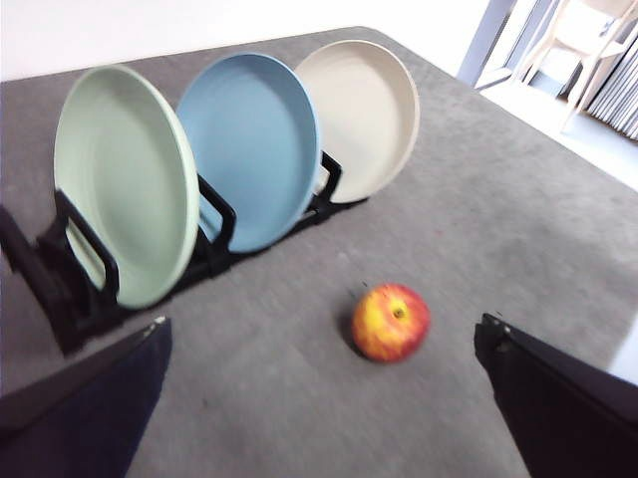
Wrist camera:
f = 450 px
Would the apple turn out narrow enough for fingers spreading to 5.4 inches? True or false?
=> true
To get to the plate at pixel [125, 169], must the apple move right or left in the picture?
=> left
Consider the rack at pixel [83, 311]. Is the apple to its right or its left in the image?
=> right
